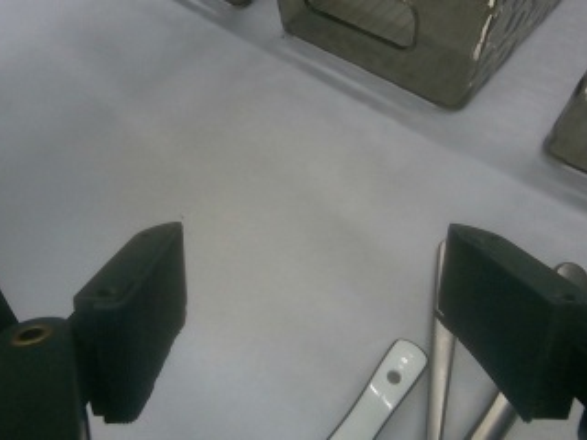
What's the camera depth reading for point x=529, y=299 (metres)? 0.072 metres
Please tell me whether point x=103, y=360 or point x=292, y=191 is farther from the camera. point x=292, y=191
How far does point x=281, y=48 lie from the point of view of this shot (metres)? 0.295 metres
what is distance of point x=182, y=200 to the camera
I need it in metres. 0.246 metres
If I'm looking through this camera, how far away is point x=400, y=191 (metres)? 0.226 metres
Guess how far point x=582, y=154 is from the lens. I need it in metres. 0.204 metres
distance point x=103, y=360 and point x=281, y=48
I need it in metres. 0.276 metres
